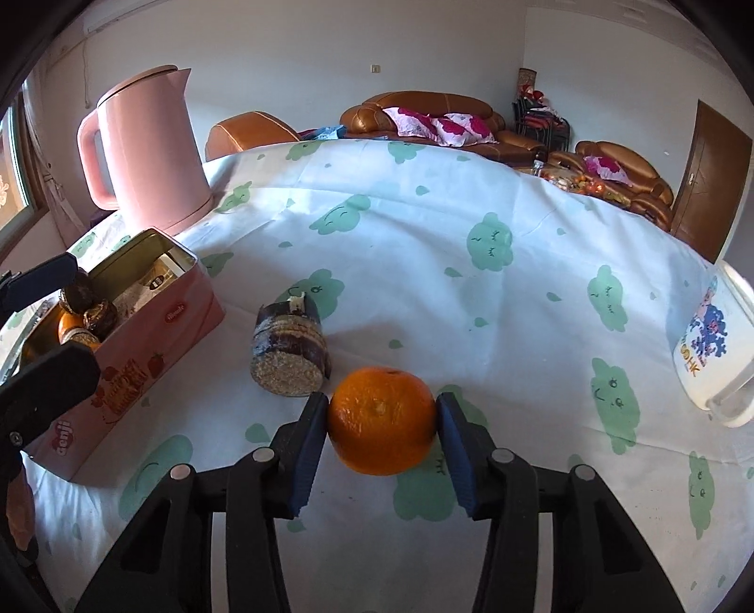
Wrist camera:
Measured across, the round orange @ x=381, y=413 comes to 4.2 cm.
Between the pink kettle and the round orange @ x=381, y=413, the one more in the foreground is the round orange.
